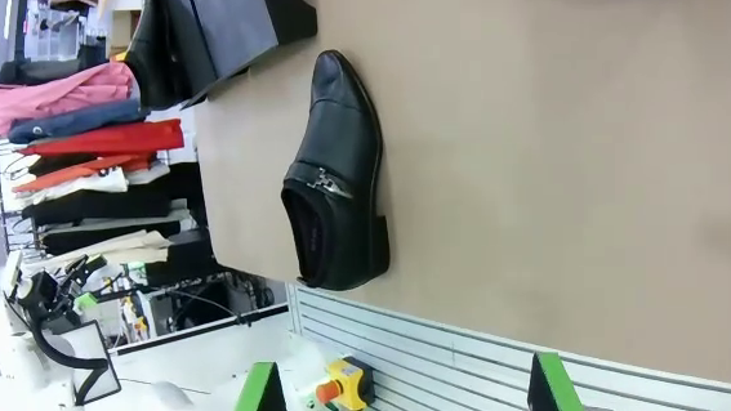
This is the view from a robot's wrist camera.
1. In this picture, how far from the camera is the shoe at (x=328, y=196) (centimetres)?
48.3 cm
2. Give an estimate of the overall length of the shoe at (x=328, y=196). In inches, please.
10.8 in
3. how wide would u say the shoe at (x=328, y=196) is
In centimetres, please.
9.9 cm
